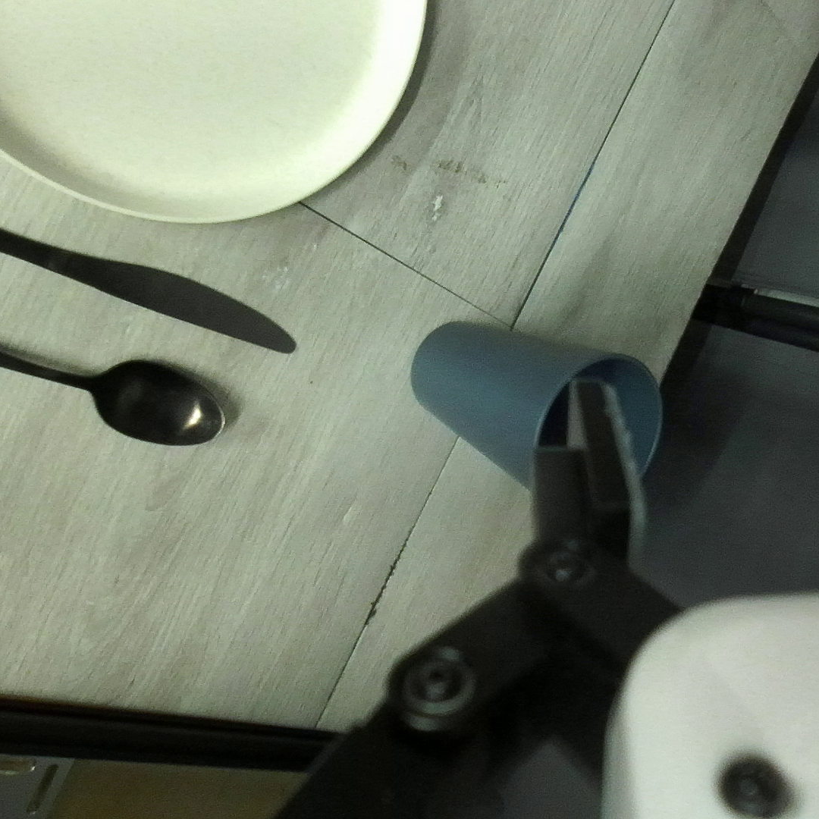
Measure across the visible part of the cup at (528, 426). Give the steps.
Real span ≈ 7.8 cm
Edge pixels: (516, 479), (549, 341)
Span in pixels = sqrt((549 - 516)^2 + (479 - 341)^2) = 142 px
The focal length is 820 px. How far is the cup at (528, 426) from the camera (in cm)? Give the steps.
Distance = focal length * real span / span in pixels = 820 * 7.8 / 142 = 45.0 cm
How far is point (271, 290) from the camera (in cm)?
46.0
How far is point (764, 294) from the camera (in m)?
0.72
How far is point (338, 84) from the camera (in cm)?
44.4
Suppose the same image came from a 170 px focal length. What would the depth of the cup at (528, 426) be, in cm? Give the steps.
Distance = focal length * real span / span in pixels = 170 * 7.8 / 142 = 9.3 cm
